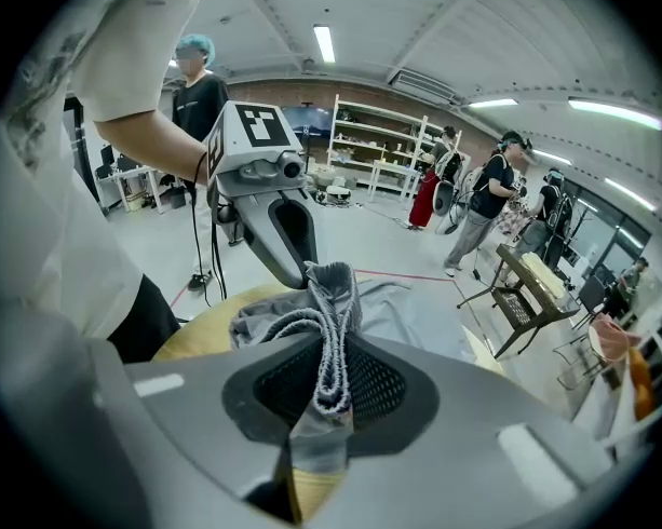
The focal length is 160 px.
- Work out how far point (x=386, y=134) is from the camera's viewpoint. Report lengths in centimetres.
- 302 centimetres
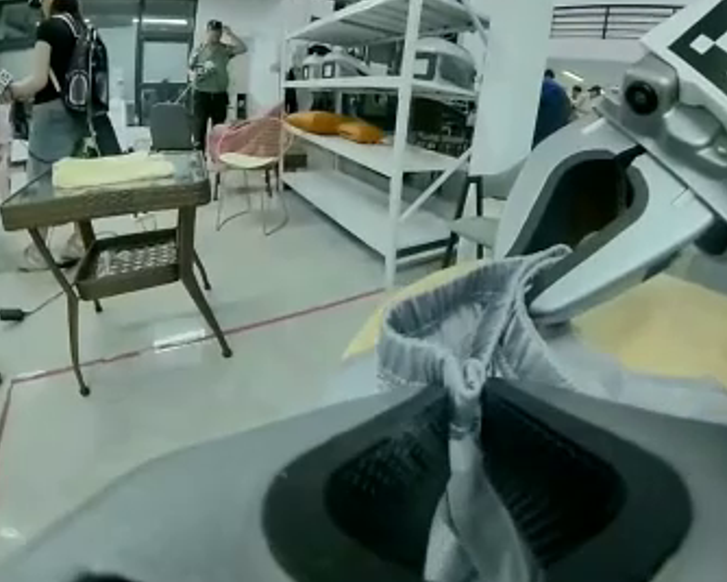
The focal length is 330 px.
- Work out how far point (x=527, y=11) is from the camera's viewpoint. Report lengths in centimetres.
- 106 centimetres
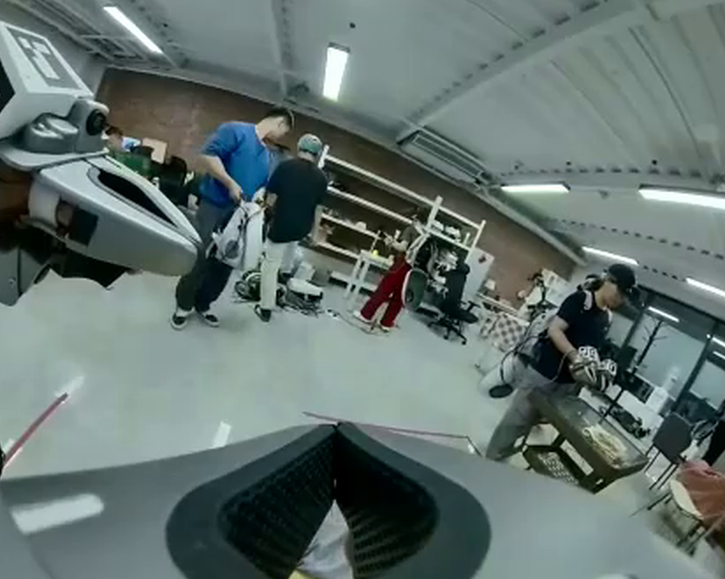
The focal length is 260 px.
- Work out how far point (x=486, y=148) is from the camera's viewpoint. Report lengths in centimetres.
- 354 centimetres
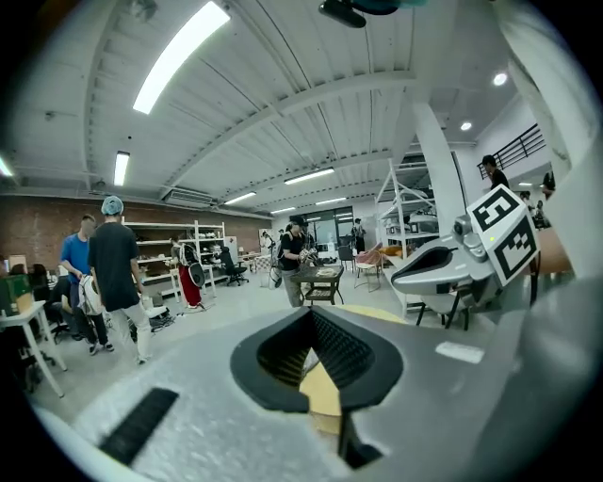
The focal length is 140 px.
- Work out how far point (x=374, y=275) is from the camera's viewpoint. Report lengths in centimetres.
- 346 centimetres
